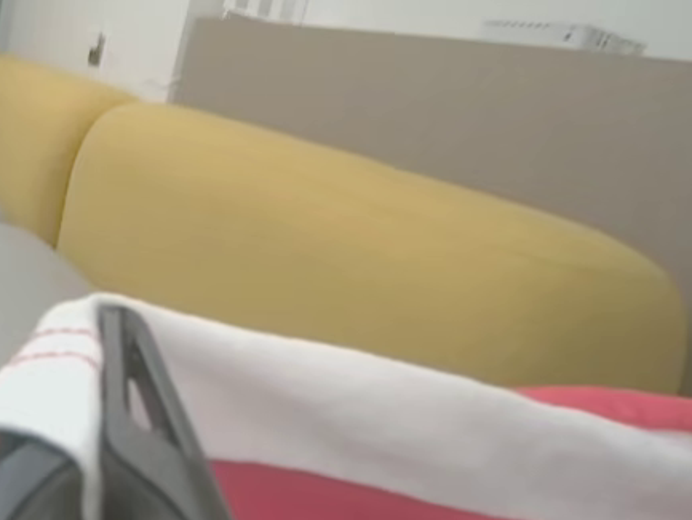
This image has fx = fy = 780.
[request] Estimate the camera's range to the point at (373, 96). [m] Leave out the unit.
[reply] 1.446
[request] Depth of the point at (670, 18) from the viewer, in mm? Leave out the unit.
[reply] 1436
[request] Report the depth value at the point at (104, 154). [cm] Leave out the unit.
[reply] 151.8
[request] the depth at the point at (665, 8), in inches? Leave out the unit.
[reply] 56.7
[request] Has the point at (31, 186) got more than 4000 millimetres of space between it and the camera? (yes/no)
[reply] No
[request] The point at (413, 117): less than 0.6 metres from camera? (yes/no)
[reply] No
